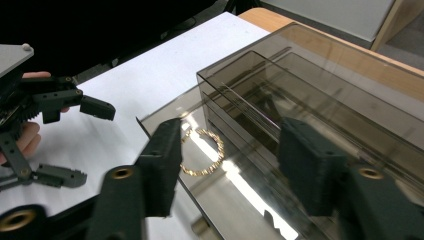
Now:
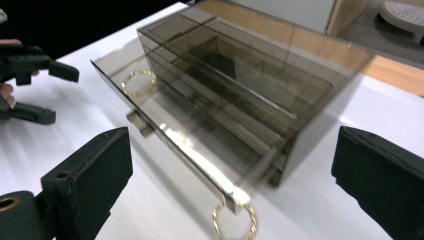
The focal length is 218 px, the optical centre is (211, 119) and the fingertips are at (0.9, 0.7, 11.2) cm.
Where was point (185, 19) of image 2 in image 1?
[257, 55]
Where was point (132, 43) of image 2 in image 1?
[190, 91]
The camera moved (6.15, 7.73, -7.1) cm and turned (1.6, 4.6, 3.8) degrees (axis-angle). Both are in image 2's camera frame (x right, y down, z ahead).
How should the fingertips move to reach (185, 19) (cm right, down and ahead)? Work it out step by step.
Match in image 1: (257, 55)
Lens distortion: small
With the camera's turn undone = (257, 55) rotated by (-1.6, -4.6, -3.8) degrees = (235, 60)
Disparity in x = 235 − 185 = 50 px
Pixels from centre = 235 − 211 = 24 px
Depth = (focal length × move right − pixels from centre × move ahead) / disparity = (218 × 6.15 − 24 × (-7.1)) / 50 = (1340.7 − (-170.4)) / 50 = 1511.1 / 50 = 30.2 cm
Right of the camera = (x − centre x) × depth / focal length = (185 − 211) × 30.2 / 218 = -3.6 cm
Down from the camera = (y − centre y) × depth / focal length = (19 − 119) × 30.2 / 218 = -13.9 cm
From the fingertips = (right, down, depth) − fingertips = (-3.6, -13.9, 30.2) − (0.9, 0.7, 11.2) = (-4.5, -14.6, 19.0) cm
Between the fingers? no
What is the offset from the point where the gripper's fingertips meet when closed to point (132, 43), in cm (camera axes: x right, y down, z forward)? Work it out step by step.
Match in image 1: (190, 91)
Lens distortion: small
With the camera's turn undone = (190, 91) rotated by (-1.6, -4.6, -3.8) degrees = (171, 99)
Disparity in y = 99 − 43 = 56 px
Pixels from centre = 99 − 119 = -20 px
Depth = (focal length × move down − pixels from centre × move ahead) / disparity = (218 × 7.73 − (-20) × (-7.1)) / 56 = (1685.14 − 142) / 56 = 1543.14 / 56 = 27.6 cm
Right of the camera ≈ -10.1 cm
Down from the camera ≈ -9.8 cm
From the fingertips = (right, down, depth) − fingertips = (-10.1, -9.8, 27.6) − (0.9, 0.7, 11.2) = (-11.0, -10.5, 16.4) cm
Between the fingers? no
